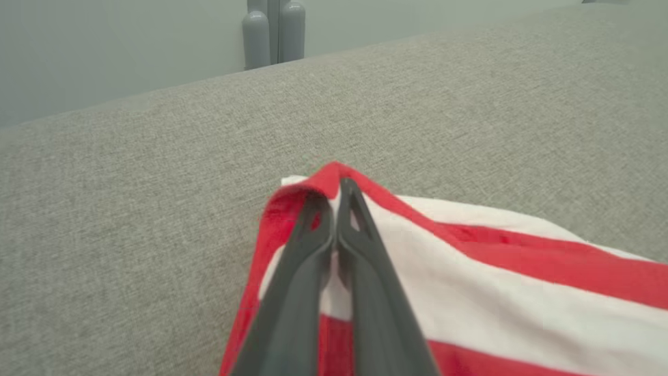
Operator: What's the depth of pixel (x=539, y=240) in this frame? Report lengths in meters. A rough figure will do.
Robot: about 0.13 meters
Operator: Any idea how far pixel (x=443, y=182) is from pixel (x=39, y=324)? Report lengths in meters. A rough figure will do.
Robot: about 0.16 meters
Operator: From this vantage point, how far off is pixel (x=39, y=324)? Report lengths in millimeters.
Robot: about 101 millimeters
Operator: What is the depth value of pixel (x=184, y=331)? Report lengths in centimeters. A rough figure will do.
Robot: about 11 centimeters
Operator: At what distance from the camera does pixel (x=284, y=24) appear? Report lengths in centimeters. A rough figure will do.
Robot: about 50 centimeters
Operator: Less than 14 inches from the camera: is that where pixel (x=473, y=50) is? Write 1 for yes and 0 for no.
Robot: 1
